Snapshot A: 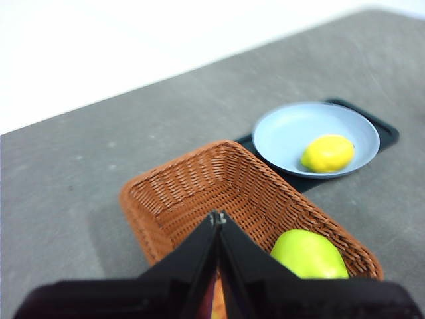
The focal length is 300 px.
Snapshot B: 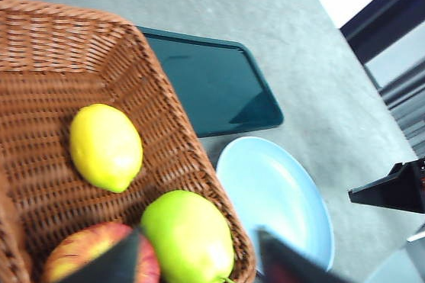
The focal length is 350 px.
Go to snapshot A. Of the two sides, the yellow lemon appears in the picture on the right.
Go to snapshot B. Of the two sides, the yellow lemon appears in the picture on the left.
